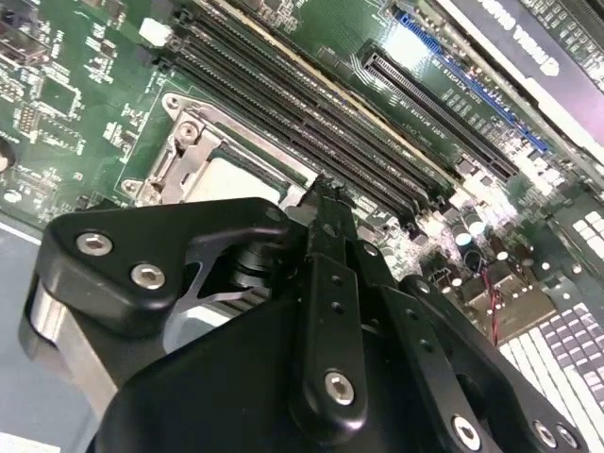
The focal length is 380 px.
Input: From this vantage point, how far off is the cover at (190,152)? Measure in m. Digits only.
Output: 0.177
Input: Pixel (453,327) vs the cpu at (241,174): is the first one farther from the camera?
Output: No.
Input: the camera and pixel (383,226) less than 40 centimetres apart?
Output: Yes.
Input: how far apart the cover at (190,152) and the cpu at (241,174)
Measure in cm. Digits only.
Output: 2.6
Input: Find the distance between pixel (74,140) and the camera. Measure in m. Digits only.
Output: 0.184
